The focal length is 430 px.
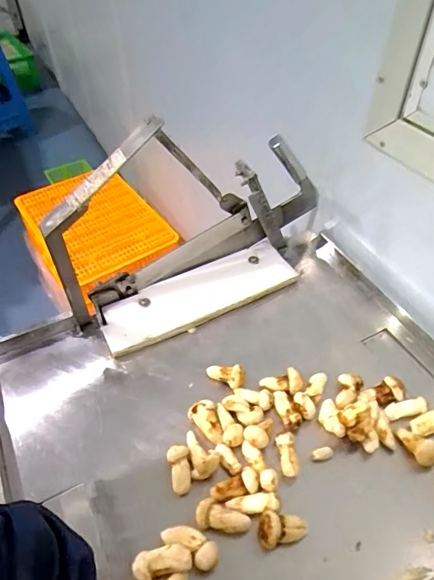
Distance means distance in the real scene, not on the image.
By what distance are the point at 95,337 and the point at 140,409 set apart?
0.128 metres

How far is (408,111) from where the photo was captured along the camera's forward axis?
21.41 inches

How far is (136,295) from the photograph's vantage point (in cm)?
67.0

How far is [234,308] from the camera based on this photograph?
67.2 cm

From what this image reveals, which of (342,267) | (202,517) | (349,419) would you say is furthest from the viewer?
(342,267)

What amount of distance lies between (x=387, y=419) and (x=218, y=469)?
0.709ft

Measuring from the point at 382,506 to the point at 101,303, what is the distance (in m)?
0.455

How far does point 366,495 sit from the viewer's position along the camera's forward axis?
509mm

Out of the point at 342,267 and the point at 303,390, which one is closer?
the point at 303,390

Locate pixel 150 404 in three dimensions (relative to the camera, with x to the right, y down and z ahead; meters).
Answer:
(-0.089, 0.154, 0.584)

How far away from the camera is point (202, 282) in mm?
689

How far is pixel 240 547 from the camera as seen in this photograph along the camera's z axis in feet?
1.563

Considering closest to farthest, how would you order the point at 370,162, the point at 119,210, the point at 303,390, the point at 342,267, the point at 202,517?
the point at 202,517 < the point at 303,390 < the point at 370,162 < the point at 342,267 < the point at 119,210

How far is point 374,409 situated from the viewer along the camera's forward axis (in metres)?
0.530

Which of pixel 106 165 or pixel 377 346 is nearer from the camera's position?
pixel 106 165

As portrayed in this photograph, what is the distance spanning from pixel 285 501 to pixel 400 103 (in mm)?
506

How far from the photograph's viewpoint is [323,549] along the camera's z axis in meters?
0.468

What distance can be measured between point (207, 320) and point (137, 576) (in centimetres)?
33.2

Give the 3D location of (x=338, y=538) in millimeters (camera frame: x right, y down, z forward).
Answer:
(130, 267, 476)

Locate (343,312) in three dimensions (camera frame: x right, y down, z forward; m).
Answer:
(0.196, 0.035, 0.678)

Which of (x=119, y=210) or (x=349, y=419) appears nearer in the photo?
(x=349, y=419)

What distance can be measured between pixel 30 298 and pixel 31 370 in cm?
118.2

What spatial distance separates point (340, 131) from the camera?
0.723m
